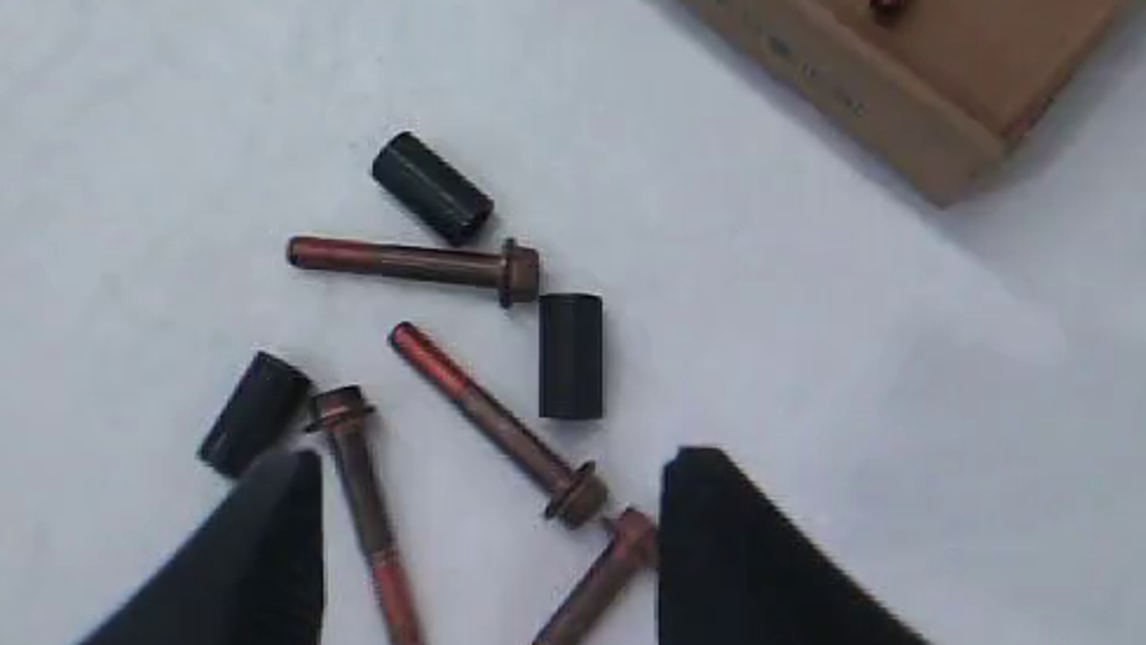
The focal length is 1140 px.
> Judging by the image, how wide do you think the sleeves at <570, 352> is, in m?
~0.017 meters
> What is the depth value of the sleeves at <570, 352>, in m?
~0.313 meters
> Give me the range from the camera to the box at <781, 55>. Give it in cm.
~32.7 centimeters
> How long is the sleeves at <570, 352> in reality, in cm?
~3.4 centimeters
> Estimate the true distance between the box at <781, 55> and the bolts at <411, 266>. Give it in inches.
~4.8 inches
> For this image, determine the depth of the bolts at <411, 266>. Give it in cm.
~33.5 centimeters
